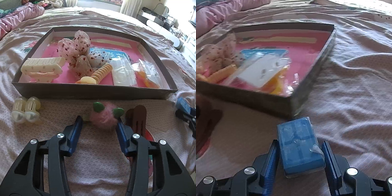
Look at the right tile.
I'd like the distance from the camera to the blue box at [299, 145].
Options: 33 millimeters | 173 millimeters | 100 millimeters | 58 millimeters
100 millimeters
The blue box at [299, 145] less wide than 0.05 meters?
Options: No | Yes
Yes
